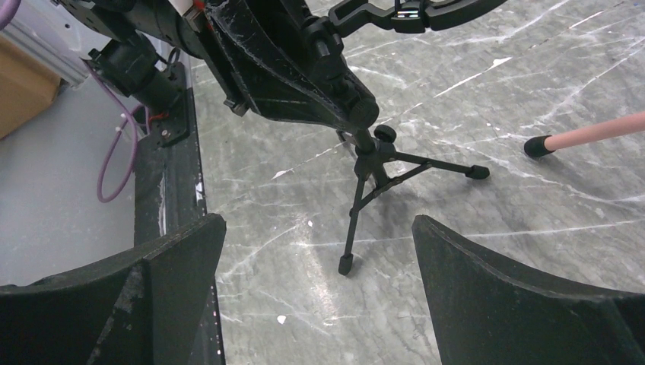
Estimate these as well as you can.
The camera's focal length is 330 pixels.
How far ahead of the fingertips is the tripod at (373, 171), measured along the gripper's pointing direction?
12.5 cm

Operator check: the tripod at (373, 171) left or right of TCP?
Right

